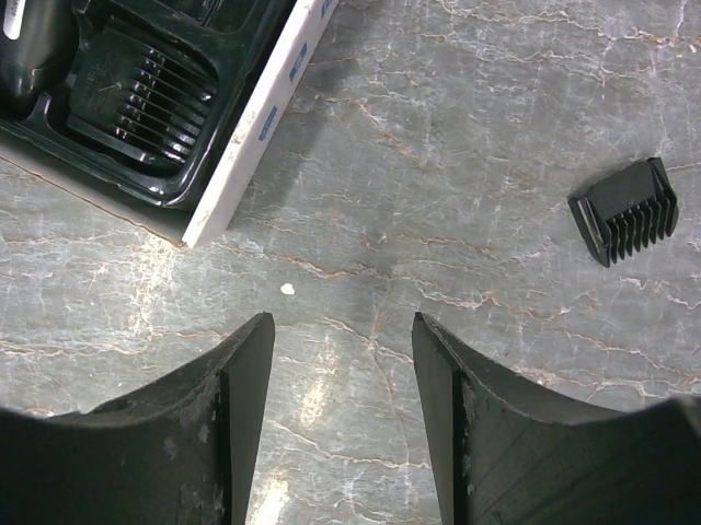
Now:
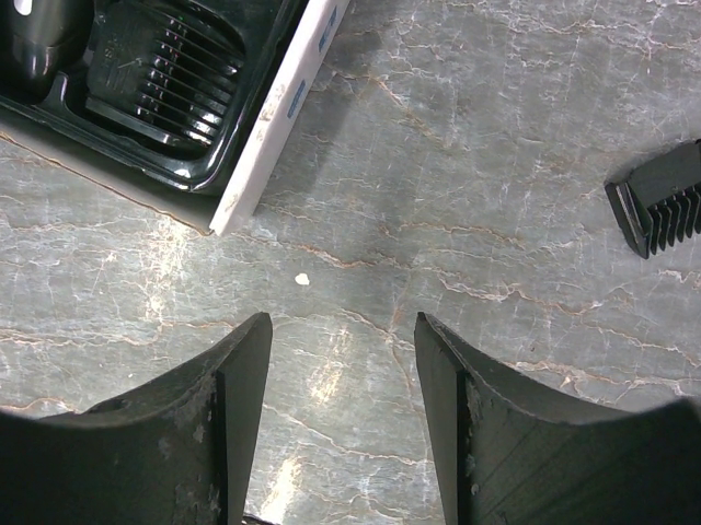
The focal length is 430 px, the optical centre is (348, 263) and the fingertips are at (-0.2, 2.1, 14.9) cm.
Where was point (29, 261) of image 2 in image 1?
[22, 274]
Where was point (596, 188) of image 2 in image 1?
[560, 203]
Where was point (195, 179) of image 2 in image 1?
[168, 196]
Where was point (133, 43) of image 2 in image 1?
[114, 68]
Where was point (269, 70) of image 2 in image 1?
[239, 99]
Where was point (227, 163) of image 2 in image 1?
[198, 181]
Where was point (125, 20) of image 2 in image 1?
[108, 48]
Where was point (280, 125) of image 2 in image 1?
[252, 147]
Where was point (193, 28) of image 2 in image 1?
[170, 58]
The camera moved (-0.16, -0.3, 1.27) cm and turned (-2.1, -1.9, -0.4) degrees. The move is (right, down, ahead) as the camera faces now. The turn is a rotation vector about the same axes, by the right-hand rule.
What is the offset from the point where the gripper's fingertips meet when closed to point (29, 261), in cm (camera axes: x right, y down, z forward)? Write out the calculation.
In image 1: (22, 274)
Lens distortion: small
With the camera's turn undone = (22, 274) rotated by (2.1, 1.9, 0.4) degrees = (44, 256)
Parallax in x = 44 − 29 = 15 px
Pixels from centre = 44 − 348 = -304 px
Depth = (focal length × move right − pixels from centre × move ahead) ÷ parallax = (430 × (-0.16) − (-304) × 1.27) ÷ 15 = (-68.8 − (-386.08)) ÷ 15 = 317.28 ÷ 15 = 21.2 cm
Right of the camera ≈ -16.0 cm
Down from the camera ≈ -0.1 cm
From the fingertips = (right, down, depth) − fingertips = (-16.0, -0.1, 21.2) − (-0.2, 2.1, 14.9) = (-15.8, -2.2, 6.3) cm
Between the fingers? no
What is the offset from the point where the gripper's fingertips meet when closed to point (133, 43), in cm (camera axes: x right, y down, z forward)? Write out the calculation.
In image 1: (114, 68)
Lens distortion: small
With the camera's turn undone = (114, 68) rotated by (2.1, 1.9, 0.4) degrees = (130, 51)
Parallax in y = 51 − 43 = 8 px, too small to triangulate
Depth by eye ≈ 15.1 cm
Right of the camera ≈ -7.7 cm
Down from the camera ≈ -7.9 cm
From the fingertips = (right, down, depth) − fingertips = (-7.7, -7.9, 15.1) − (-0.2, 2.1, 14.9) = (-7.5, -10.0, 0.2) cm
Between the fingers? no
